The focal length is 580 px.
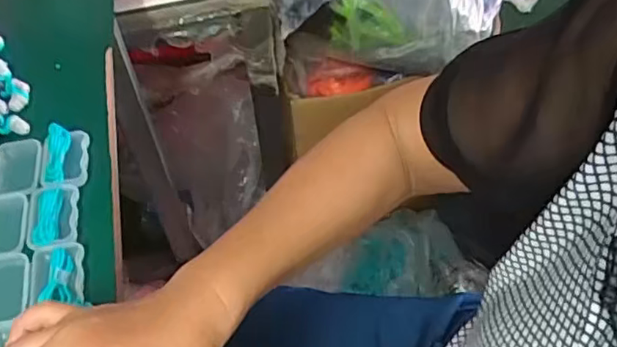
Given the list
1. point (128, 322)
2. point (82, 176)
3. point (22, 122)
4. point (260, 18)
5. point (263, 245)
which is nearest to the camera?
point (128, 322)

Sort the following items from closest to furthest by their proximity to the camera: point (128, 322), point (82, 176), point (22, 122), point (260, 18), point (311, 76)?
point (128, 322)
point (82, 176)
point (22, 122)
point (260, 18)
point (311, 76)

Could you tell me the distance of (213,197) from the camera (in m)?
1.127

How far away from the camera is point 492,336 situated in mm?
342

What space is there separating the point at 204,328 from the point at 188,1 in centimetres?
56.5

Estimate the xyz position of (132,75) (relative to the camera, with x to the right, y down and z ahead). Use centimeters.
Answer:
(-24.6, -13.4, 81.5)

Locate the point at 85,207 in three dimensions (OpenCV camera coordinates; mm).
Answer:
(-173, 27, 443)

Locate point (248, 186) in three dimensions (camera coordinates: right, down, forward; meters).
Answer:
(-0.110, 0.026, 1.056)

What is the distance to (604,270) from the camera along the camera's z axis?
26.1cm

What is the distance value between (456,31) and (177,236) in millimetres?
588

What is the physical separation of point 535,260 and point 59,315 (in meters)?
0.275

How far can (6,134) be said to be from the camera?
499mm

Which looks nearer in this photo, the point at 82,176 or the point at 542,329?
the point at 542,329

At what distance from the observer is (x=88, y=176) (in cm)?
46.3

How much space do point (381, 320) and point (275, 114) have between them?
51.4cm

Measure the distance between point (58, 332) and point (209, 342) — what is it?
80mm

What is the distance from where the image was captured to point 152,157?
3.022 feet

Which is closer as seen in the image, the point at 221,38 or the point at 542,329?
the point at 542,329

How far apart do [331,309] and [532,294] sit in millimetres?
242

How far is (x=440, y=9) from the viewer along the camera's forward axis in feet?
2.990

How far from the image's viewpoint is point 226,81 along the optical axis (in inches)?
41.64

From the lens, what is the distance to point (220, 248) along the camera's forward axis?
342 mm
